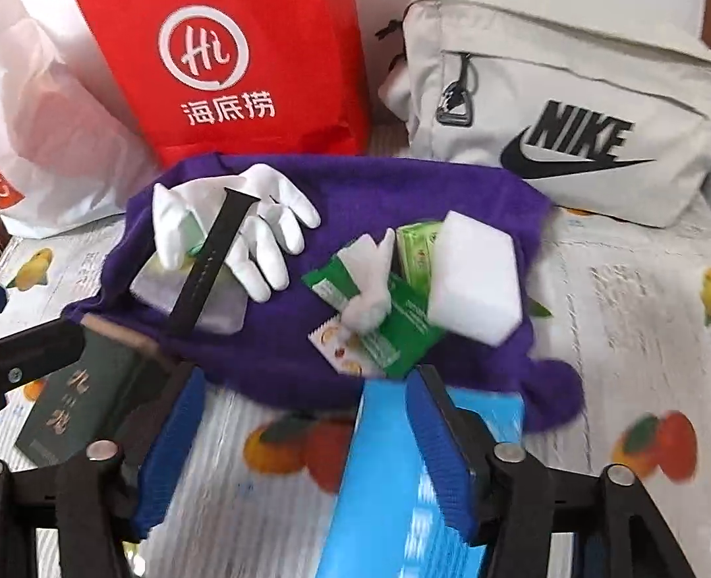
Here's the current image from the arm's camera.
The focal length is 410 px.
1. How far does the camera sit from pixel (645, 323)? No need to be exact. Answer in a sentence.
I'd estimate 26 centimetres.
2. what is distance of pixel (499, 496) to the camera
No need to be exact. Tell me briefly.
About 7 centimetres from the camera.
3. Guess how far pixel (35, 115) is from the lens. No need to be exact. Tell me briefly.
Roughly 27 centimetres from the viewpoint.
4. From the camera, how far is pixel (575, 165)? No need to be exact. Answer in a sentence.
It's roughly 29 centimetres from the lens.
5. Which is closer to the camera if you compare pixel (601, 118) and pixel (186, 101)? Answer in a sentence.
It's pixel (601, 118).
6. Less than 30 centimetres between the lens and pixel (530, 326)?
yes
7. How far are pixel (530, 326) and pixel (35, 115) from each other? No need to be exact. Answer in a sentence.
It comes to 46 centimetres.
